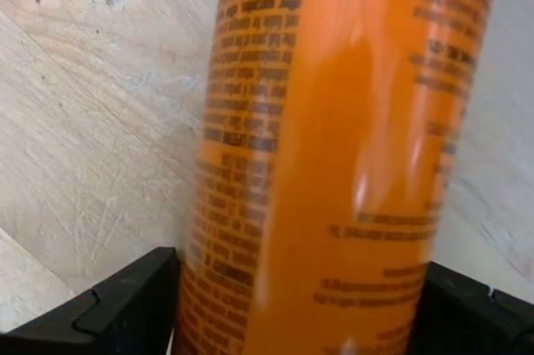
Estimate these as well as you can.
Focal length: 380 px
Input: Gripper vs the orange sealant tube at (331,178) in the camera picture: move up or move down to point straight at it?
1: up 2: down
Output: 1
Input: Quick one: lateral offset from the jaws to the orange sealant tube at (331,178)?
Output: Right: 0.2 in
